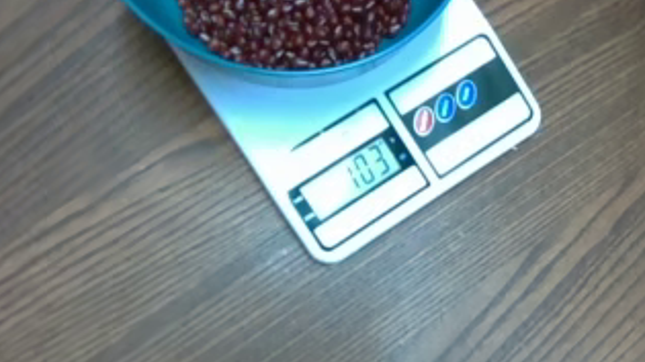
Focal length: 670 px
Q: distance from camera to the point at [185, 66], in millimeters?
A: ~369 millimeters
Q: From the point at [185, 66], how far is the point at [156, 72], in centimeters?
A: ~2.8 centimeters
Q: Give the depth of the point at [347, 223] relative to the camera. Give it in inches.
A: ~14.0 inches
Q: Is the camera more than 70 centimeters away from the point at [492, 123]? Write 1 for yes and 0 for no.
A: 0
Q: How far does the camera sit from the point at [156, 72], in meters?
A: ~0.389 meters
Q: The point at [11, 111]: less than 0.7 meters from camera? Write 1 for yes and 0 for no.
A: 1
